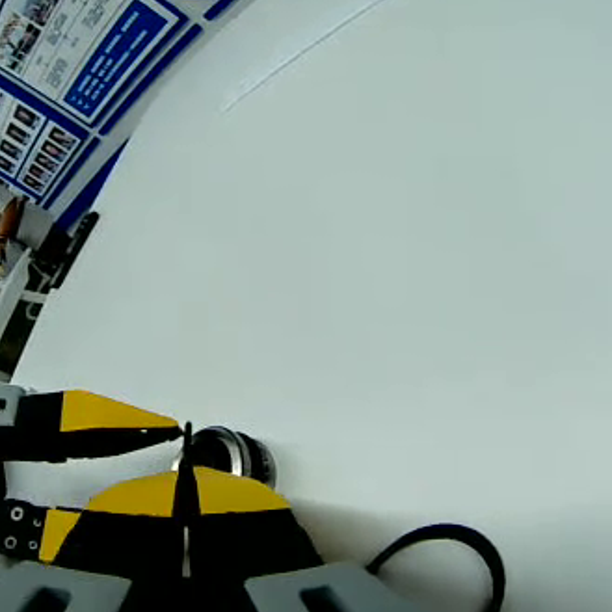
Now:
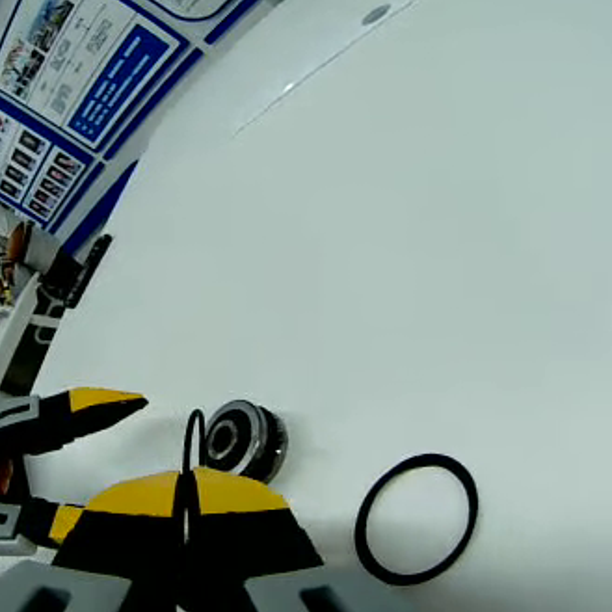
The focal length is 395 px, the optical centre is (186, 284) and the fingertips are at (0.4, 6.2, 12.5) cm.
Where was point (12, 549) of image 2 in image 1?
out of view
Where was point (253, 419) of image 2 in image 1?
[236, 454]
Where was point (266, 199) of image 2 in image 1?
[263, 179]
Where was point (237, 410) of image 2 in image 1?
[216, 441]
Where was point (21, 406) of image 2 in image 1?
out of view
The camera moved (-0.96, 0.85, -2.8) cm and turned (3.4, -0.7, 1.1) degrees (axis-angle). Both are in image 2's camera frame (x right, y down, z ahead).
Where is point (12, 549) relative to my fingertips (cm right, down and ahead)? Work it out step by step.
Same point in image 1: out of view, so can't triangulate
Depth ≈ 16.3 cm
Right of the camera ≈ -9.4 cm
Down from the camera ≈ 14.4 cm
Offset = (right, down, depth) - fingertips = (-9.4, 14.4, 16.3) - (0.4, 6.2, 12.5) = (-9.8, 8.2, 3.8) cm
Between the fingers? no
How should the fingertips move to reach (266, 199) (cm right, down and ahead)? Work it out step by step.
Same point in image 1: (263, 179)
Lens distortion: small
With the camera's turn undone = (263, 179) rotated by (-3.4, 0.7, -1.1) degrees = (265, 202)
Shift in y = 202 - 199 = 3 px, too small to triangulate
Depth ≈ 30.5 cm
Right of the camera ≈ 6.4 cm
Down from the camera ≈ -6.7 cm
Offset = (right, down, depth) - fingertips = (6.4, -6.7, 30.5) - (0.4, 6.2, 12.5) = (6.0, -12.9, 18.0) cm
Between the fingers? no
